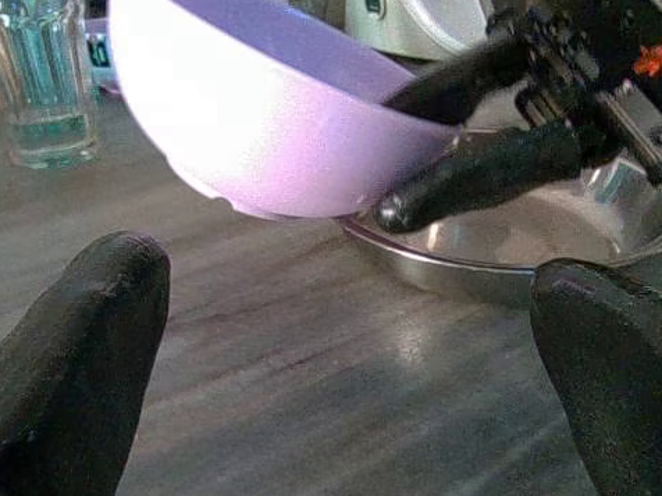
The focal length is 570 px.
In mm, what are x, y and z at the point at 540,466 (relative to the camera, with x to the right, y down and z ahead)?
(56, 58, 154)

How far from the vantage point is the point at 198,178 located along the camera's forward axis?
0.196 m

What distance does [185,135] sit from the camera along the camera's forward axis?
6.73 inches

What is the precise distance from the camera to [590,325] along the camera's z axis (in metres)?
0.084

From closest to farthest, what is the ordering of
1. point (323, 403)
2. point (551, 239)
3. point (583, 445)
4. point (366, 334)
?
point (583, 445), point (323, 403), point (366, 334), point (551, 239)

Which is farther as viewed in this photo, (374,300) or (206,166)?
(374,300)

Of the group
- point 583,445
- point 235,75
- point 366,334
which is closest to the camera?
point 583,445

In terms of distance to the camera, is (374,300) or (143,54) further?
(374,300)

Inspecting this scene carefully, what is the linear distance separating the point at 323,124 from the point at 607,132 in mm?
103

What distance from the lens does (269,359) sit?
0.624 ft

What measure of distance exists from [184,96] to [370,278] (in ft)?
0.358

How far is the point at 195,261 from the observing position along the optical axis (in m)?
0.248

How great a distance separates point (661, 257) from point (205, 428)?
7.85 inches

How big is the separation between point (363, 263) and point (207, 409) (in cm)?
9.9

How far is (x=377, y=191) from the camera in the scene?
19.1 cm

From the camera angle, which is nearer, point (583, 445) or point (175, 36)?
point (583, 445)

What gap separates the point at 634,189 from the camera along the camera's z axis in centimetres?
26.1

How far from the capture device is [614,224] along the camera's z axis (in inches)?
10.43

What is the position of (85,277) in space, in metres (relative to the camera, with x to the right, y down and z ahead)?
(-0.034, 0.004, 0.076)

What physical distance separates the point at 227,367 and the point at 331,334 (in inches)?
1.53

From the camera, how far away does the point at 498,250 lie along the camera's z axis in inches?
9.92

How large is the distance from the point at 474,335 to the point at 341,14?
0.646m

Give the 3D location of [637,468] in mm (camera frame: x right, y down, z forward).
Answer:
(39, 28, 73)
